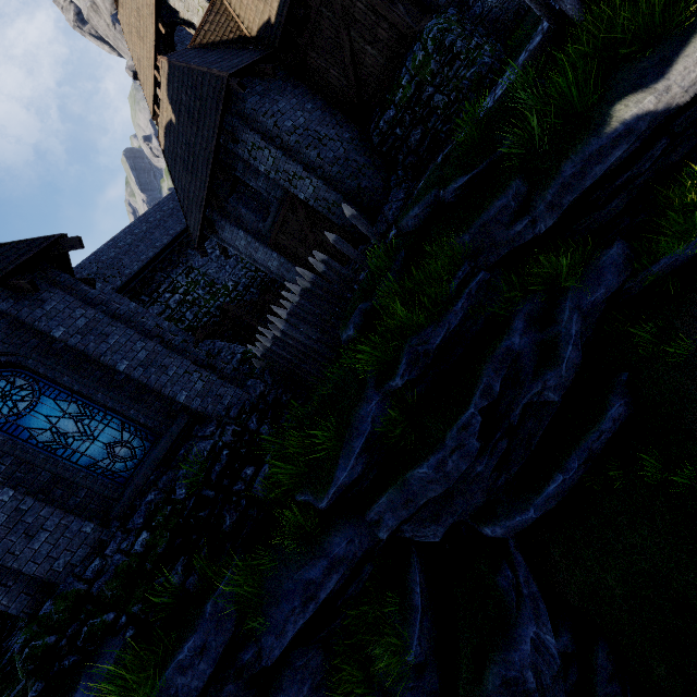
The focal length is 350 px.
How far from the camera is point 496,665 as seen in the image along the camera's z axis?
17.8 feet

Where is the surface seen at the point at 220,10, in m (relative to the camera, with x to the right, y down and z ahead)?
(-4.42, -11.68, 12.04)

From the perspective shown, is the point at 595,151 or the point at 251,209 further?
the point at 251,209

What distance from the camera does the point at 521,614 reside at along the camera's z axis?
5.82 m

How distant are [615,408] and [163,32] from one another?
20288mm

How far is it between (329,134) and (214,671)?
13.5m

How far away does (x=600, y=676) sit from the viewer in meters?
6.25

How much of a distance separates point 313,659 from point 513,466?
17.2 feet

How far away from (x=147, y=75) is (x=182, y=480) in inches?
741

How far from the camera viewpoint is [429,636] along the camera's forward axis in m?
6.33

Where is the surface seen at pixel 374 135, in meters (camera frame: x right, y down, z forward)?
(0.88, -7.32, 11.98)

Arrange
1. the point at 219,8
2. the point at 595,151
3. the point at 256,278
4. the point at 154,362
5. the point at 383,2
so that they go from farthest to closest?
the point at 256,278
the point at 219,8
the point at 383,2
the point at 154,362
the point at 595,151

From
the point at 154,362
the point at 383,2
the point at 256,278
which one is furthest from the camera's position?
the point at 256,278

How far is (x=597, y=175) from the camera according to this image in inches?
218

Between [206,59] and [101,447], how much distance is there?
459 inches

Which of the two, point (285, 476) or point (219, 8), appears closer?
point (285, 476)

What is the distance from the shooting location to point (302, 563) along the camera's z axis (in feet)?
20.6

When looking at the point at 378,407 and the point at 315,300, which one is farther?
the point at 315,300

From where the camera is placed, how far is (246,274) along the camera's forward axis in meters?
26.3

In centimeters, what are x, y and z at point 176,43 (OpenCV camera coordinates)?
(-948, -1689, 1927)

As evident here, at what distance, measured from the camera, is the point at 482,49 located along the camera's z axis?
9555 mm

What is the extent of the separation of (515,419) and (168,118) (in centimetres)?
1485

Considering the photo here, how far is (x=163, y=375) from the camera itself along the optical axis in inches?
333
